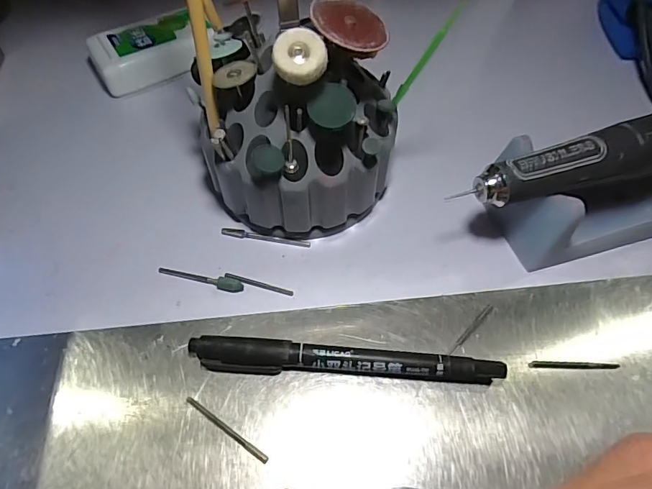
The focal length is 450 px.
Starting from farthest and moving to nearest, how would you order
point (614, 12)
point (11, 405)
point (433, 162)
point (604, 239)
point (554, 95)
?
point (614, 12) > point (554, 95) > point (433, 162) > point (604, 239) > point (11, 405)

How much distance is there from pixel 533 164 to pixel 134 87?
258 mm

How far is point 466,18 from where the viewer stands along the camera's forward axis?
392 millimetres

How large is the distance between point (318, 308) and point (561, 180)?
0.127m

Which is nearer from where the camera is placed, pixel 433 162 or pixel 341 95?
pixel 341 95

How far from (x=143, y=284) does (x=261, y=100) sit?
4.40 inches

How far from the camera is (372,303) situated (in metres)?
0.225

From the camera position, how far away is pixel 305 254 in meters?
0.240

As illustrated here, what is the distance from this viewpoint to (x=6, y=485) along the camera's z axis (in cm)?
17.5

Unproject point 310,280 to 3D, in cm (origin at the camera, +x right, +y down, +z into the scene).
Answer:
(-0.8, 1.8, 23.1)

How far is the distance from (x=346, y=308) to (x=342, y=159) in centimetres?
7.2

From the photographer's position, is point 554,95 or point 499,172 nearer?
point 499,172

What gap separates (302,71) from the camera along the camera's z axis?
0.582 feet

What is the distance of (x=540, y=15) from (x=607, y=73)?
93mm

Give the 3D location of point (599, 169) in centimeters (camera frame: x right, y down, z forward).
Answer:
(12.4, -3.4, 21.1)

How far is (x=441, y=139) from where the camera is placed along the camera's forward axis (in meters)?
0.292

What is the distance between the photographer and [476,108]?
1.030 ft

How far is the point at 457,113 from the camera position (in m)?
0.311

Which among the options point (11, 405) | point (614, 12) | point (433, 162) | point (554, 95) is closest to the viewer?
point (11, 405)

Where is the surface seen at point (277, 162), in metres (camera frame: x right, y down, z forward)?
(-0.022, -0.037, 0.201)

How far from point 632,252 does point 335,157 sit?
0.165 metres

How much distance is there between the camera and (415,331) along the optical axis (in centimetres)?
21.5

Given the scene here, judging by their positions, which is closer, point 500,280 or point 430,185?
point 500,280
